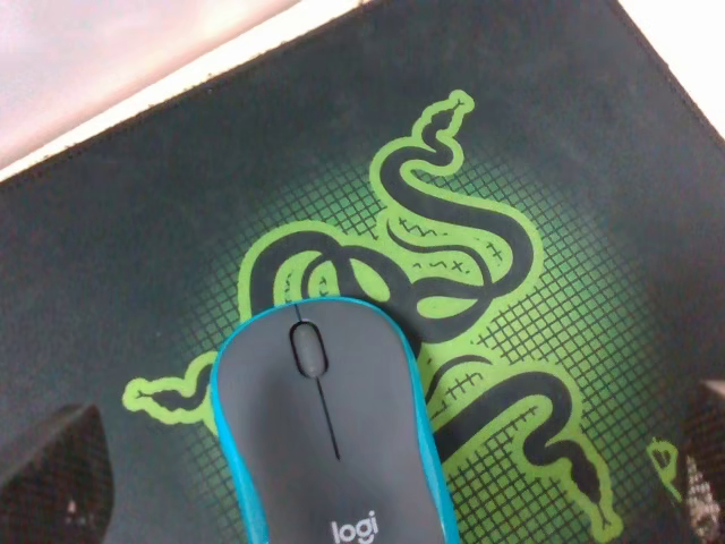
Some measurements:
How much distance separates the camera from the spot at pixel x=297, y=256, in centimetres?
22.3cm.
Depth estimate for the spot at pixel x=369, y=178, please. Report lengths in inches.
9.1in.
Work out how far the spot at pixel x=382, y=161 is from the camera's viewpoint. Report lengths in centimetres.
23.4cm.
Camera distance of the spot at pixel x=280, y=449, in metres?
0.177m.
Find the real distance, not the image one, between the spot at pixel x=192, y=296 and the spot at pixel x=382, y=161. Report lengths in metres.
0.077m.
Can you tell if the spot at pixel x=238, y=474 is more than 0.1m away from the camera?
Yes.
